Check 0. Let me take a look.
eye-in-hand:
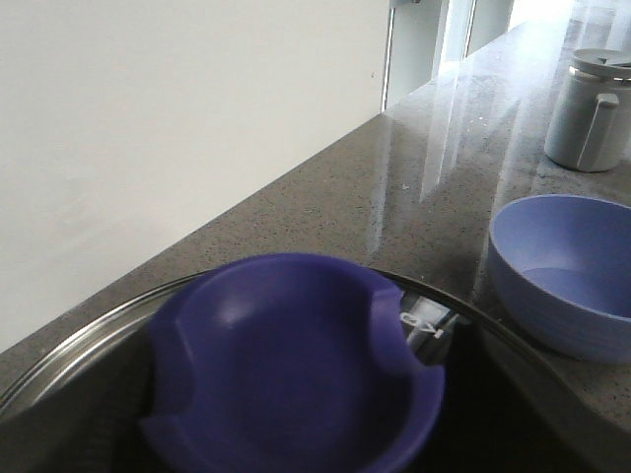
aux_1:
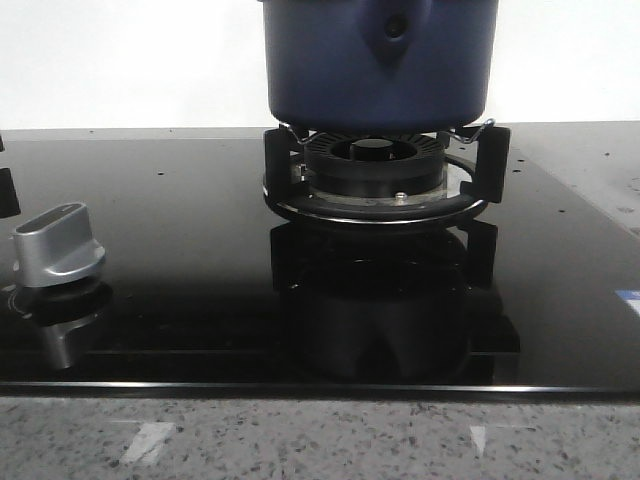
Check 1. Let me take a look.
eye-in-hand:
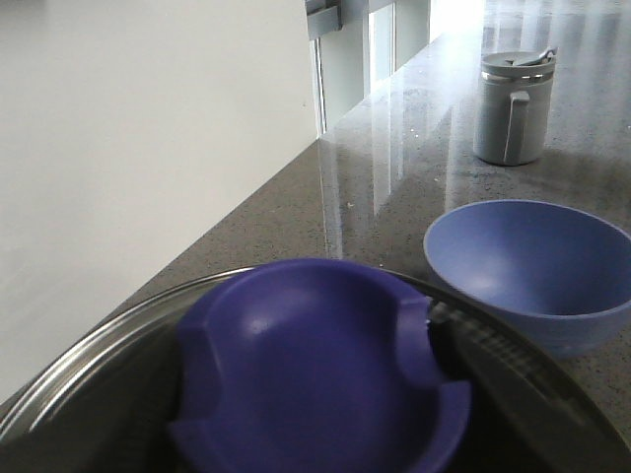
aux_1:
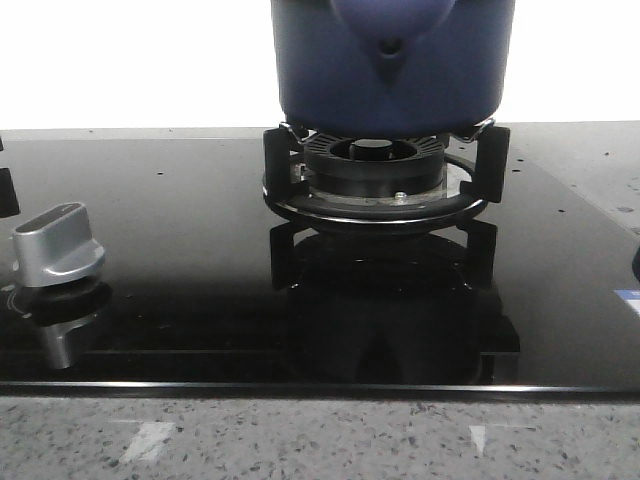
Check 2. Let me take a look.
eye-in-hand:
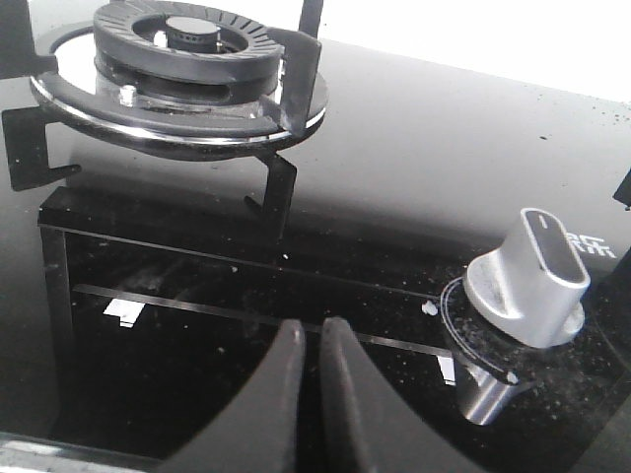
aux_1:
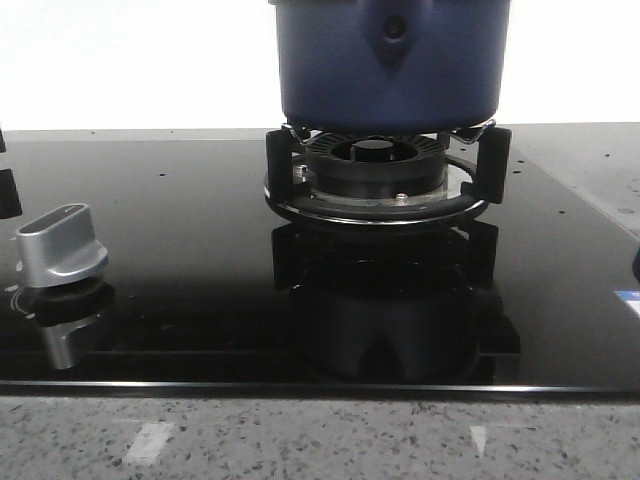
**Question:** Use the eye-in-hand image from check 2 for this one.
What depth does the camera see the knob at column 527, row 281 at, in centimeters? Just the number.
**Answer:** 16.1

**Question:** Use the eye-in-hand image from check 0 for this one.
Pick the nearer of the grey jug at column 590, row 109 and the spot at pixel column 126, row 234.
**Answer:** spot at pixel column 126, row 234

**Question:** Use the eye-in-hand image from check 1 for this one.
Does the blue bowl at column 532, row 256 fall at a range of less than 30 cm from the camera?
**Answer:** No.

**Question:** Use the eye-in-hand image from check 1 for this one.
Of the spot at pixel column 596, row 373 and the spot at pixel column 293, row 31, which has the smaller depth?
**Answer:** spot at pixel column 596, row 373

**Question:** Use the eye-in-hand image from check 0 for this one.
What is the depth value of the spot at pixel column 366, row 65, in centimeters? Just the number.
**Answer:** 65.0

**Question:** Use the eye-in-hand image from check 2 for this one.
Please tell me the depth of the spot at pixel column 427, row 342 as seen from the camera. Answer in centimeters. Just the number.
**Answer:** 17.4

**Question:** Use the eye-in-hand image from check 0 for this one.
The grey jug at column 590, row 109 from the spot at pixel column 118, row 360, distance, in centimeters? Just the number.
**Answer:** 58.4

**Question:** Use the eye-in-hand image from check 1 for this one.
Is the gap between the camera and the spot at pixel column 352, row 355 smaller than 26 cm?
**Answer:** Yes.

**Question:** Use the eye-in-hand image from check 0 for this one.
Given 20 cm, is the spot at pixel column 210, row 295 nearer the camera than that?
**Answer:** Yes.

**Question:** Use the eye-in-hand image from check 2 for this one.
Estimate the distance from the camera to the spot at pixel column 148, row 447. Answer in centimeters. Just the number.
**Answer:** 12.5

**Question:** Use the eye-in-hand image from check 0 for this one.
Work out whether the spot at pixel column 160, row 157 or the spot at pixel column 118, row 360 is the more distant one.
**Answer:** spot at pixel column 160, row 157

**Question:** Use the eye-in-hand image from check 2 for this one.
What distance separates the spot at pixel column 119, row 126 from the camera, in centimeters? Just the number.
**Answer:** 24.8

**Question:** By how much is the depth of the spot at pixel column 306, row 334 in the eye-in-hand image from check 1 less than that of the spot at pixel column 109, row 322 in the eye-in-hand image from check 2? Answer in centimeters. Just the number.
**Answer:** 5.3

